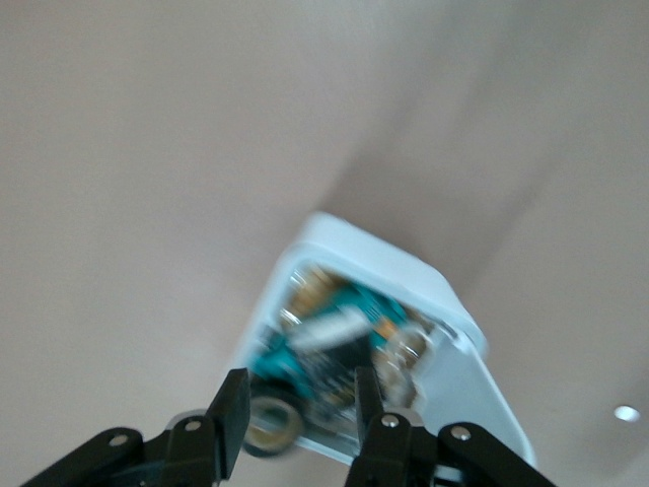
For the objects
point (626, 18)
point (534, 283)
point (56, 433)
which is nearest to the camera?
point (626, 18)

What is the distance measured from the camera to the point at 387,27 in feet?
1.020

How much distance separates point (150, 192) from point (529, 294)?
1.220 feet

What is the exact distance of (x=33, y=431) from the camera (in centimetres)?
46.4

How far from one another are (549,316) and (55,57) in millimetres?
506

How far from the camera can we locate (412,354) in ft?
0.960

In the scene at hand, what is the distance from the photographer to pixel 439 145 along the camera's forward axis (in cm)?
33.7

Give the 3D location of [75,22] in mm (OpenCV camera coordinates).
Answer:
(-208, -183, 321)

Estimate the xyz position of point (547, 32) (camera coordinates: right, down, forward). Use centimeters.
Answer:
(17.3, -16.7, 30.6)

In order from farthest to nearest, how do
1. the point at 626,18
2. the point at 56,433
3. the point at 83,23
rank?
the point at 56,433, the point at 83,23, the point at 626,18

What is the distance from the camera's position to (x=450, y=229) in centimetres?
35.9

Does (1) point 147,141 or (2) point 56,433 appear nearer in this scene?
(1) point 147,141

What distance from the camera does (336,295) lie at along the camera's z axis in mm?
290

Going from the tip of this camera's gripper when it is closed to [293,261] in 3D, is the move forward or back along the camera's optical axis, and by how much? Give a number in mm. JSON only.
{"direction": "forward", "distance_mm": 88}

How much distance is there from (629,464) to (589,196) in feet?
1.038

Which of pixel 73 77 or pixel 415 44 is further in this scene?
pixel 73 77

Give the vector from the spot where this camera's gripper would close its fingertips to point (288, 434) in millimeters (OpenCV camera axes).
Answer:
(-16, 74, 112)

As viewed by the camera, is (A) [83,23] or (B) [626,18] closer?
(B) [626,18]

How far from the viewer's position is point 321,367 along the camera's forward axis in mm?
270

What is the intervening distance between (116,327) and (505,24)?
45.9 cm

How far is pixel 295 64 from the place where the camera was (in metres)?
0.323

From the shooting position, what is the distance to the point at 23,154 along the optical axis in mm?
359

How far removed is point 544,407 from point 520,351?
7.7 centimetres

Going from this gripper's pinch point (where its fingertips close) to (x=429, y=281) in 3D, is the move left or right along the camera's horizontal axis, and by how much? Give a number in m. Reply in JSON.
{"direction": "right", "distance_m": 0.093}

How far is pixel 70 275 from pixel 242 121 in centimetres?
24.0

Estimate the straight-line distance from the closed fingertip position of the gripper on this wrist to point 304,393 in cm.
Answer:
12.3

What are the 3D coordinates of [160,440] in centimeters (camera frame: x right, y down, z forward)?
(-5.0, 5.8, 11.6)
